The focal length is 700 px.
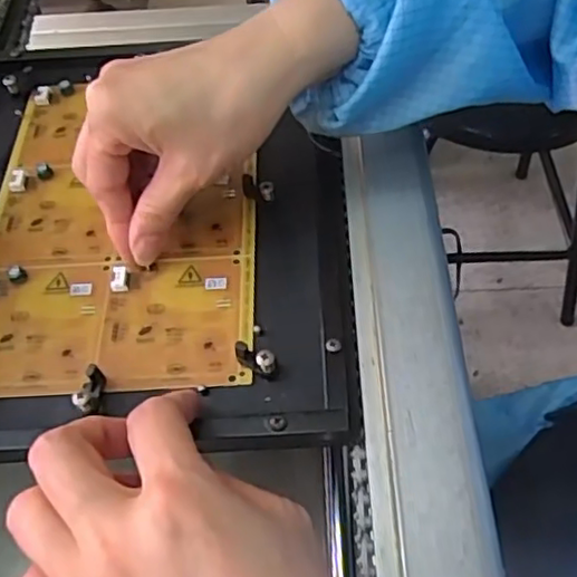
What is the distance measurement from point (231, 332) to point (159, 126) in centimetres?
10.2

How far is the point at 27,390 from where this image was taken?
332 mm

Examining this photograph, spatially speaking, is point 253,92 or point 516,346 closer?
point 253,92

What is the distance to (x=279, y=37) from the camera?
11.54 inches

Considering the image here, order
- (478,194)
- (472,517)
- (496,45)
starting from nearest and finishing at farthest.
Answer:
1. (472,517)
2. (496,45)
3. (478,194)

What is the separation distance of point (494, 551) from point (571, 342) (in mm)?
945

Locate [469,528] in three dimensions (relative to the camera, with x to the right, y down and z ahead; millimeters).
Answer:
(70, 92, 273)

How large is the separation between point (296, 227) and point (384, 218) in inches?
1.89

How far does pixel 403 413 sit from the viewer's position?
30.2 centimetres

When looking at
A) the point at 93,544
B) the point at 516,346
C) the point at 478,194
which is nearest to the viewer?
the point at 93,544

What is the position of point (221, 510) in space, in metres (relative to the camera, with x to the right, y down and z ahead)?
(-0.021, 0.069, 0.225)

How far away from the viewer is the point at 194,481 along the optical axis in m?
0.228

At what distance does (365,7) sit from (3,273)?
224 mm

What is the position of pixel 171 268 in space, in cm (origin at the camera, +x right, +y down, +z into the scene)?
(-6.0, -1.1, 36.1)

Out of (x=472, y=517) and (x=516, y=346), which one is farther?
(x=516, y=346)

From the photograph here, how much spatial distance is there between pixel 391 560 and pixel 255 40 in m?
0.218

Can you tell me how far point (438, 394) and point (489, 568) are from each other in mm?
70

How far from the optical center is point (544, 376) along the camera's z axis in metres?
1.110

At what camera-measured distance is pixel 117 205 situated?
13.33 inches

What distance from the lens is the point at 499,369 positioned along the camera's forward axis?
1126 mm

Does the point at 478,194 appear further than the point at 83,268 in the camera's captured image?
Yes

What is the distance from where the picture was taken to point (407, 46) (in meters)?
0.300

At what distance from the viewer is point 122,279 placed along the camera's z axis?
35.4cm
